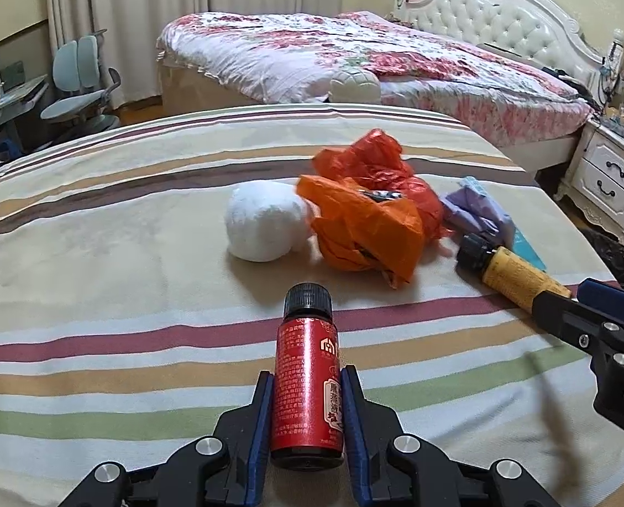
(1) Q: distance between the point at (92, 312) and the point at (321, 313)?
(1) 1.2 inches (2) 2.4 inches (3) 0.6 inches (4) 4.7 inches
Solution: 4
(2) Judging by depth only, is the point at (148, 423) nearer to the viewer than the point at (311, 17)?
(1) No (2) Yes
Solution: 2
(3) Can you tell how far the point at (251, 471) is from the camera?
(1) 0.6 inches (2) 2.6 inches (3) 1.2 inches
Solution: 2
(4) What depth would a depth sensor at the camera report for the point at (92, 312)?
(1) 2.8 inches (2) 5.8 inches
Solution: 2
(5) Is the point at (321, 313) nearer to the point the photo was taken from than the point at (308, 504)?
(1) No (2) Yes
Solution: 1
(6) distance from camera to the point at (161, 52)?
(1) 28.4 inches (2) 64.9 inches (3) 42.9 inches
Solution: 2
